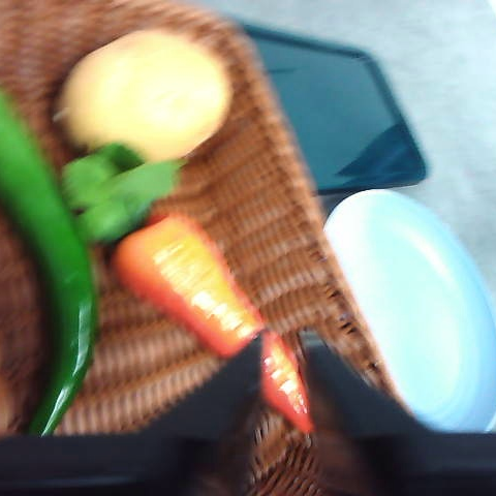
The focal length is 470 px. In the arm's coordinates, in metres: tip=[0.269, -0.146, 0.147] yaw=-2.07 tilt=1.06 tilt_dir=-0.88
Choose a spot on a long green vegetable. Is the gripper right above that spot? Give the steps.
Long green vegetable: pixel (30, 207)
Where the gripper would land: (123, 450)
Offset right in the image ≈ -0.070 m
Offset up in the image ≈ 0.085 m
Image right, in the arm's axes = (cos(yaw), sin(yaw)) = (cos(-2.07), sin(-2.07)) = (-0.479, -0.878)
Image up, in the arm's axes = (-sin(yaw), cos(yaw)) = (0.878, -0.479)
Move = offset right × image right + offset up × image up = -0.070 × (-0.479, -0.878) + 0.085 × (0.878, -0.479) = (0.108, 0.021) m
New position = tip + move = (0.269, -0.146) + (0.108, 0.021) = (0.377, -0.125) m
Distance to move = √(0.108² + 0.021²) = 0.110 m
Lined up (within 0.02 m)? 0.110 ≥ 0.02, so no
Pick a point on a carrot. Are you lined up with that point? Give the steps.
Carrot: pixel (189, 279)
Where the gripper would land: (123, 450)
Offset right in the image ≈ 0.005 m
Offset up in the image ≈ 0.071 m
Image right, in the arm's axes = (cos(yaw), sin(yaw)) = (cos(-2.07), sin(-2.07)) = (-0.479, -0.878)
Image up, in the arm's axes = (-sin(yaw), cos(yaw)) = (0.878, -0.479)
Move = offset right × image right + offset up × image up = 0.005 × (-0.479, -0.878) + 0.071 × (0.878, -0.479) = (0.060, -0.038) m
New position = tip + move = (0.269, -0.146) + (0.060, -0.038) = (0.329, -0.184) m
Distance to move = √(0.060² + (-0.038)²) = 0.071 m
Lined up (within 0.02 m)? 0.071 ≥ 0.02, so no
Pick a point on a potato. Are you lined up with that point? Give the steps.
Potato: pixel (145, 92)
Where the gripper would land: (123, 450)
Offset right in the image ≈ -0.041 m (as if seen from straight overhead; perspective puts the point's pixel right of the landing spot)
Offset up in the image ≈ 0.145 m
Image right, in the arm's axes = (cos(yaw), sin(yaw)) = (cos(-2.07), sin(-2.07)) = (-0.479, -0.878)
Image up, in the arm's axes = (-sin(yaw), cos(yaw)) = (0.878, -0.479)
Move = offset right × image right + offset up × image up = -0.041 × (-0.479, -0.878) + 0.145 × (0.878, -0.479) = (0.147, -0.033) m
New position = tip + move = (0.269, -0.146) + (0.147, -0.033) = (0.416, -0.179) m
Distance to move = √(0.147² + (-0.033)²) = 0.151 m
Lined up (within 0.02 m)? 0.151 ≥ 0.02, so no
